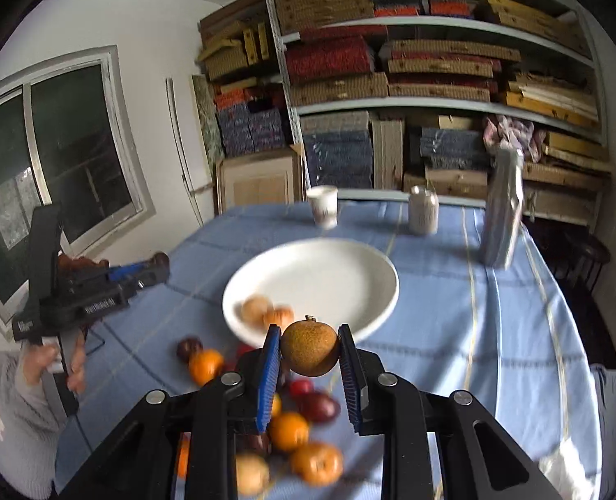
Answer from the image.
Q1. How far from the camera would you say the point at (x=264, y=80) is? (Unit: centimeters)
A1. 160.1 cm.

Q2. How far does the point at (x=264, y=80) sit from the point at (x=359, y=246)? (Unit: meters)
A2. I get 1.797 m.

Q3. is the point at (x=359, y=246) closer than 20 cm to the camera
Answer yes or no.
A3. No.

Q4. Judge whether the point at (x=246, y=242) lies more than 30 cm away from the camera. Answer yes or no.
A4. Yes.

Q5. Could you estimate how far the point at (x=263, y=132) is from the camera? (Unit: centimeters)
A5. 151.3 cm from the camera.

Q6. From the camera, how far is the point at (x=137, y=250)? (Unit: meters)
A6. 1.213 m, roughly.

